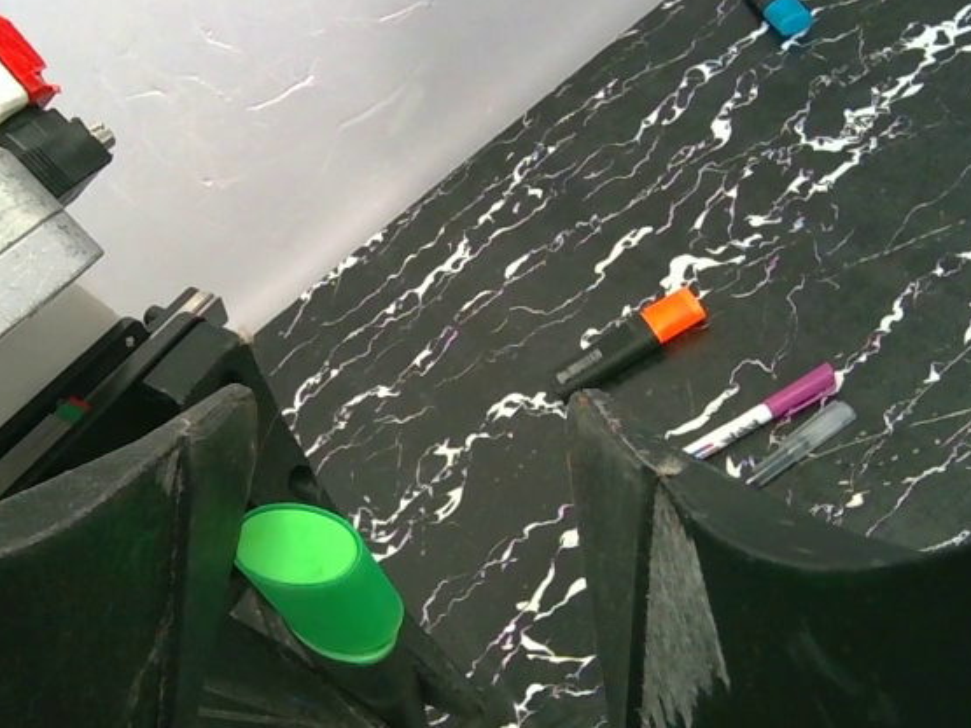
From the fingertips, the distance to the orange-capped black marker comes to 14.1 inches.
The purple-capped white pen sits 13.4 inches from the gripper's fingertips.
